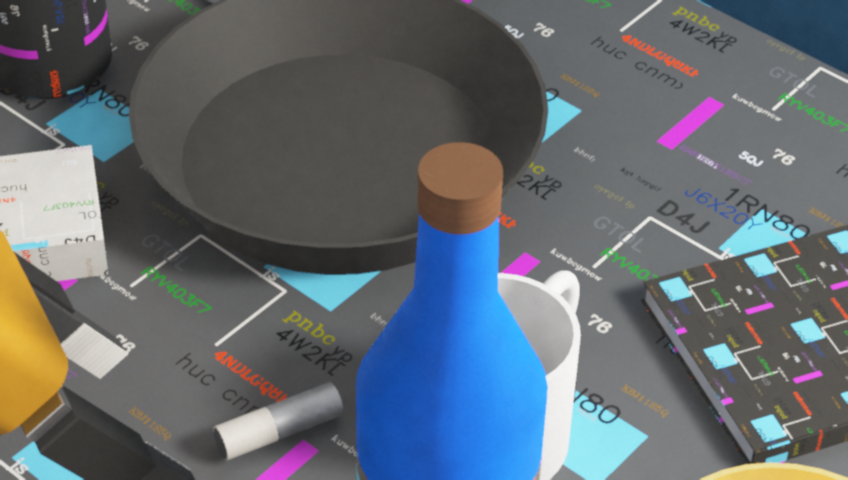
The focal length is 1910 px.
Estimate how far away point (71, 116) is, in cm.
114.9
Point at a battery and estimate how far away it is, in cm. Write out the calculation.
Location: (278, 421)
Edge pixels: (217, 444), (340, 397)
Size in the image = √((340 - 217)² + (444 - 397)²) = 132 px
True size ≈ 6.7 cm
Distance = focal length · true size / size in the image = 1910 · 6.7 / 132 = 96.9 cm
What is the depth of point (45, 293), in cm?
84.1
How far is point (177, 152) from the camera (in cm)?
111.5
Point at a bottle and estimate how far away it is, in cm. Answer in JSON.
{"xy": [453, 346], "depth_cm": 71.0}
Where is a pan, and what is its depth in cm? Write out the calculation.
Location: (328, 120)
Edge pixels: (132, 137), (543, 137)
Size in the image = 543 - 132 = 411 px
True size ≈ 23.1 cm
Distance = focal length · true size / size in the image = 1910 · 23.1 / 411 = 107.4 cm
